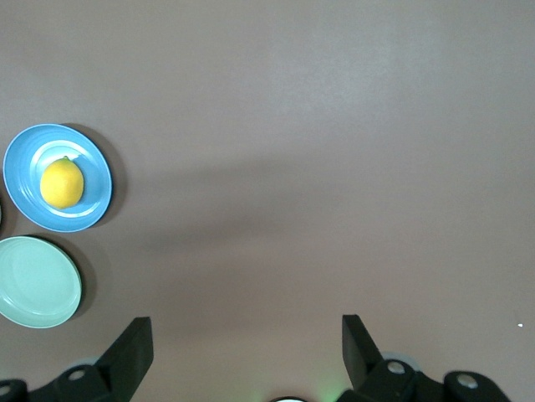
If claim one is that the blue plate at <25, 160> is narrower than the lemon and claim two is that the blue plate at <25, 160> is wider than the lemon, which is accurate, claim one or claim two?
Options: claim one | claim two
claim two

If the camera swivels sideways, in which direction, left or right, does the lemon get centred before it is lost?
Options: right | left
left

